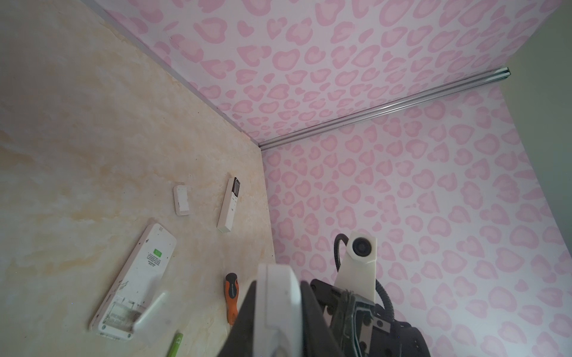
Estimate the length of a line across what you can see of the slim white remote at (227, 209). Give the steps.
Real size ≈ 15.2 cm
Edges: (223, 232), (235, 177)
Size in pixels = √((235 − 223)² + (232 − 177)²) = 56 px
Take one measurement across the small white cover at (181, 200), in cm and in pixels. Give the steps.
Real size ≈ 5.8 cm
Edges: (179, 184), (183, 215)
Size in pixels = √((183 − 179)² + (215 − 184)²) = 31 px
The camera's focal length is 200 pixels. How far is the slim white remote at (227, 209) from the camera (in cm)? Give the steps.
Depth = focal length × real size / size in pixels = 200 × 15.2 / 56 = 54.3 cm
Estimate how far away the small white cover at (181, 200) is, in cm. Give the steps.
Depth = focal length × real size / size in pixels = 200 × 5.8 / 31 = 37.4 cm
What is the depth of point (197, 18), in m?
0.390
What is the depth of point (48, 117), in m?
0.234
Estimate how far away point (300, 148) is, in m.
0.933
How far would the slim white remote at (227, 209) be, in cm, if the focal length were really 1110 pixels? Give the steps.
Depth = focal length × real size / size in pixels = 1110 × 15.2 / 56 = 301.3 cm
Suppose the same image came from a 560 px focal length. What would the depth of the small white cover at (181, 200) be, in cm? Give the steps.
Depth = focal length × real size / size in pixels = 560 × 5.8 / 31 = 104.8 cm
